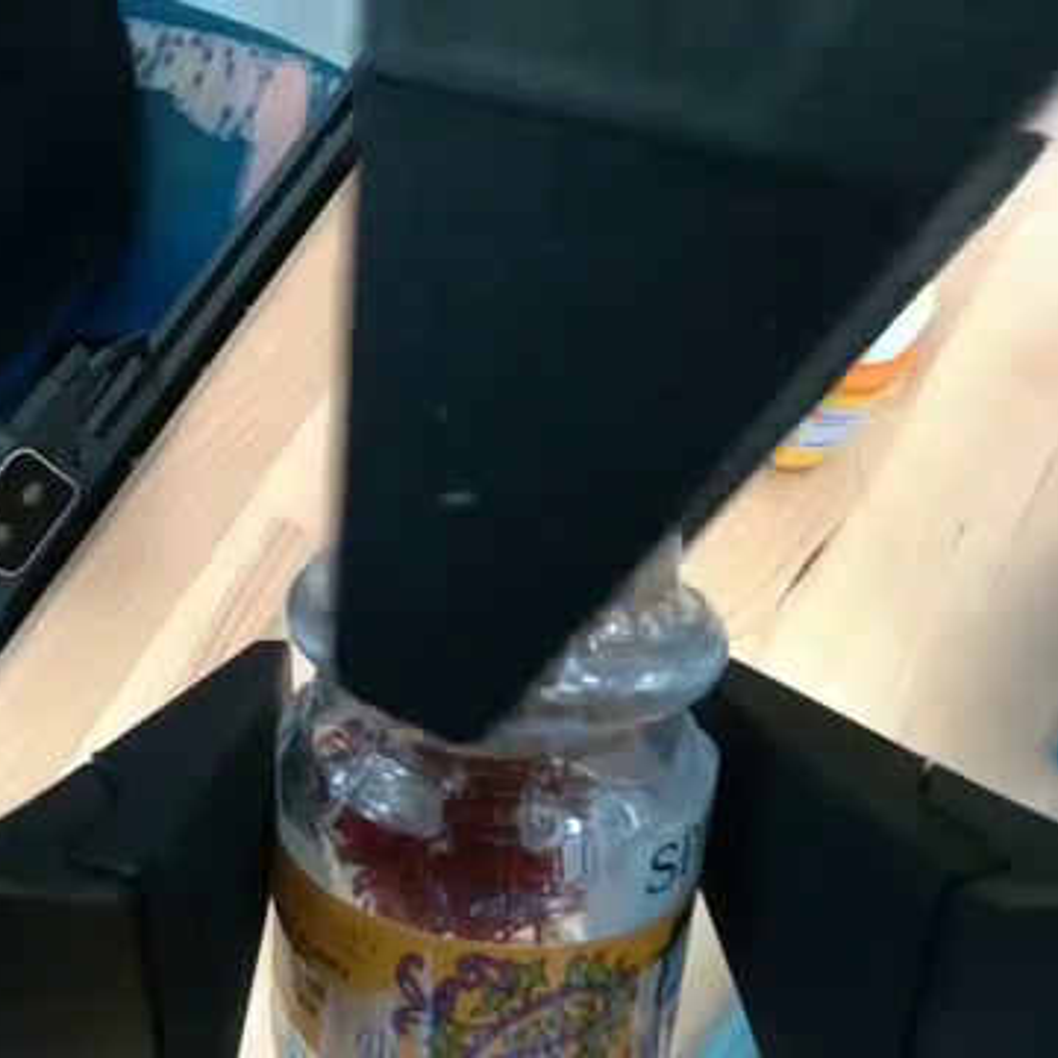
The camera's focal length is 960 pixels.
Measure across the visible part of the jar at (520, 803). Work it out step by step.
True size ≈ 3.7 cm
Edge pixels: (277, 803), (709, 803)
Size in the image = 709 - 277 = 432 px
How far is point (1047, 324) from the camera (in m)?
0.340
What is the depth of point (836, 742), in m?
0.079
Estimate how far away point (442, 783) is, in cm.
7.5
